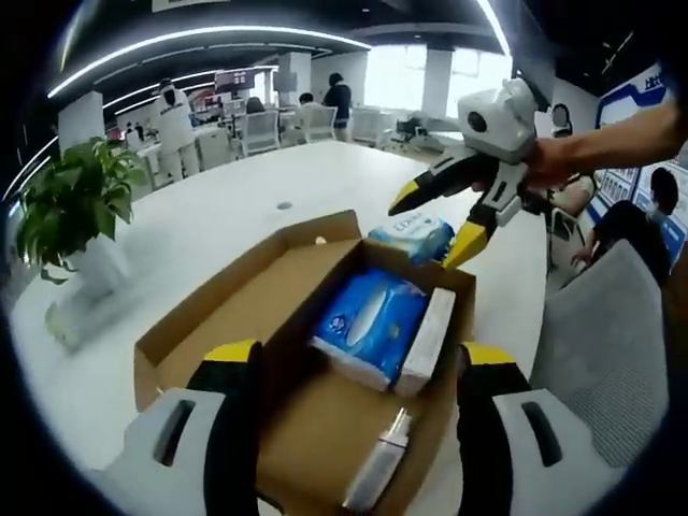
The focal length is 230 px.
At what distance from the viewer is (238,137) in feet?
8.55

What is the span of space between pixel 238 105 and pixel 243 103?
8.7 cm

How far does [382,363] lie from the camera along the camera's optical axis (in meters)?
0.20

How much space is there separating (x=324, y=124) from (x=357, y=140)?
2.959ft

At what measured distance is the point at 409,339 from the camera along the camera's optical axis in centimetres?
22.4

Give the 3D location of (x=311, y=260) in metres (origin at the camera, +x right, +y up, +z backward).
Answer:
(-0.054, -0.014, -0.285)

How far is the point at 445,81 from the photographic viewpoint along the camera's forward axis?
3.56 meters

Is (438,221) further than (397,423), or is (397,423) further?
(438,221)

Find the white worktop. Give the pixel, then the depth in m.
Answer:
(194, 231), 0.435 m

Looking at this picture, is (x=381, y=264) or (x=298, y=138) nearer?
(x=381, y=264)

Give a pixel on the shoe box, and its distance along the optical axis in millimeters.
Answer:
(323, 355), 221 millimeters

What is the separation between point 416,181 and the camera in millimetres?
248

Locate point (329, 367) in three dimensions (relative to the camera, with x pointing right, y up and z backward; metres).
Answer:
(-0.028, -0.133, -0.233)

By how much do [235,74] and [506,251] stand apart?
3.61 metres

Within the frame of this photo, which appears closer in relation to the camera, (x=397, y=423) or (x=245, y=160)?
(x=397, y=423)

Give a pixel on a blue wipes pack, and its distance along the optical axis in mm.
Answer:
(414, 237), 346 mm

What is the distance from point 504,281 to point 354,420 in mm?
356

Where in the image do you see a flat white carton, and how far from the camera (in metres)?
[428, 342], 0.200 metres

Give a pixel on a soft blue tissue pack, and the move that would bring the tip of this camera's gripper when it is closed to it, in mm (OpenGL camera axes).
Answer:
(371, 328), offset (20, -27, -91)

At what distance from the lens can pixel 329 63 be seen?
4.78 meters

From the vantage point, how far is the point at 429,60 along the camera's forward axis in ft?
11.42

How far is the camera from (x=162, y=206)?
21.21 inches

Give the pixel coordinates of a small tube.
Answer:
[376, 473]
